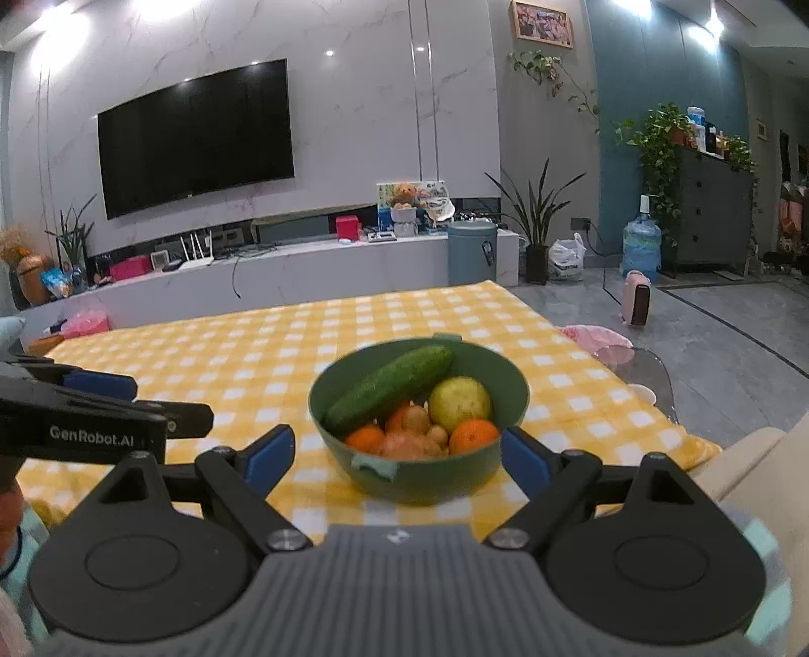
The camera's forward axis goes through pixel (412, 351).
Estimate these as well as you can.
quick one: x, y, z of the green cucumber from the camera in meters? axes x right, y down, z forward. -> 0.018, 0.031, 0.370
